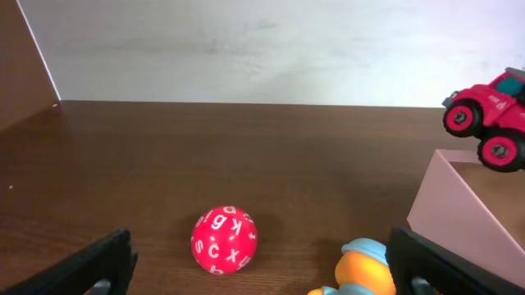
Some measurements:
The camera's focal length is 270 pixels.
**How much should the hand move in the plane perpendicular to the gripper's axis to point right at the truck at pixel (492,115)? Round it. Don't use digits.**
right by eighteen centimetres; up by zero centimetres

**Give the straight-line distance between the blue cap at pixel (367,247) and the tool tip. Round it. Don't use digits.**
seventeen centimetres

**Depth of the truck at pixel (492,115) from the viewer? Round it. Don't use digits.**
twenty-one centimetres

